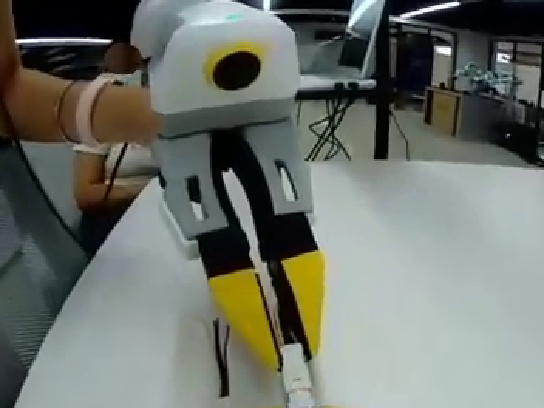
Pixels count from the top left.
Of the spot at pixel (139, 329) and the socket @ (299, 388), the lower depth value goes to the socket @ (299, 388).
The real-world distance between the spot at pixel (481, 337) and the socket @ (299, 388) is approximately 0.173 meters.
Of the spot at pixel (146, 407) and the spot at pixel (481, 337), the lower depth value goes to the spot at pixel (146, 407).
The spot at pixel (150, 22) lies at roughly 0.141 meters from the camera.
